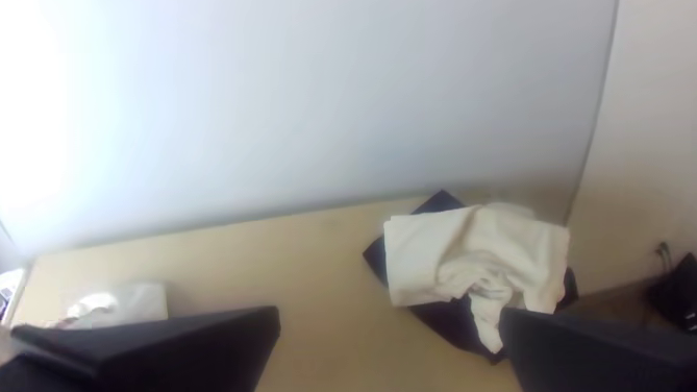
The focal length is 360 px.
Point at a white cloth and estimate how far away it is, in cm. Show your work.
Location: (480, 251)
Endpoints: (473, 206), (487, 348)
Size in pixels = √((487 − 473)² + (348 − 206)²) = 143 px
Physical size ≈ 18.6 cm
Depth = focal length × physical size / size in pixels = 360 × 18.6 / 143 = 46.8 cm
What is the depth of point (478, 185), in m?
0.806
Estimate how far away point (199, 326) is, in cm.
6.8
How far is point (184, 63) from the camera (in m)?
0.522
